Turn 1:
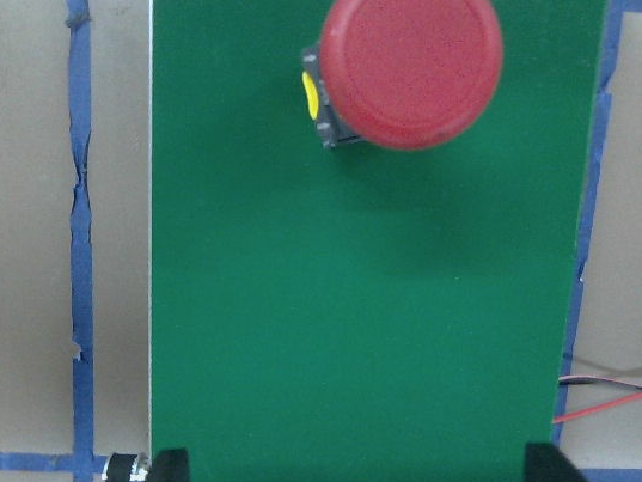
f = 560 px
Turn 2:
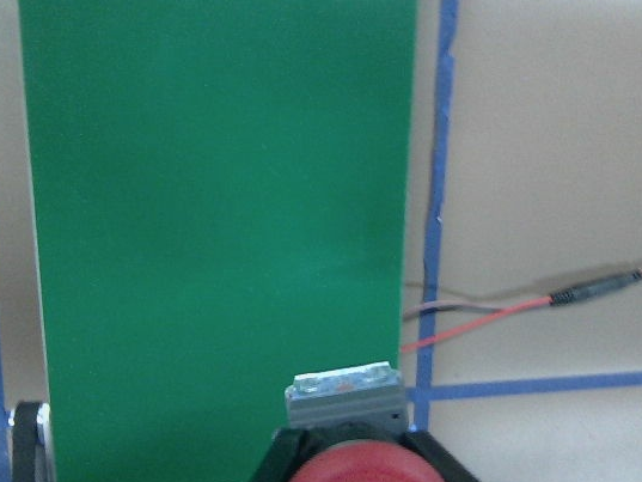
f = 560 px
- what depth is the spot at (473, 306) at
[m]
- around 0.324m
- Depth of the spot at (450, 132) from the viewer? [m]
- around 0.305m
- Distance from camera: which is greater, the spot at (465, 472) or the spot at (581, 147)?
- the spot at (581, 147)
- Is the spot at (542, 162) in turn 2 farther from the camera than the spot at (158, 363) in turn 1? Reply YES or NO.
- YES
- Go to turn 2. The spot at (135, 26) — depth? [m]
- around 0.206m
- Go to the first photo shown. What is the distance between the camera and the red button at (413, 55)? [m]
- around 0.133m
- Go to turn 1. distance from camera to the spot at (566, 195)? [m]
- around 0.192m
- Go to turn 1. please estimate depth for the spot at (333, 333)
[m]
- around 0.197m
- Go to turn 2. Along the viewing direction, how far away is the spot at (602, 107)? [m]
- around 0.317m
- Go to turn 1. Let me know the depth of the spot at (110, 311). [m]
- around 0.264m
